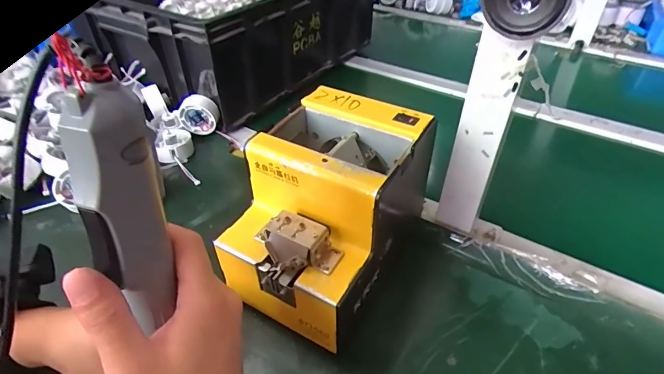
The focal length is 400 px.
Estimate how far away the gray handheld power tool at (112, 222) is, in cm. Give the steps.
Edges: (92, 83), (149, 336)
Physical span parallel to the image plane ~ 13.1 cm
Apparent span = sqrt((149 - 92)**2 + (336 - 83)**2) = 259 px
Depth = focal length * physical span / apparent span = 400 * 13.1 / 259 = 20.2 cm
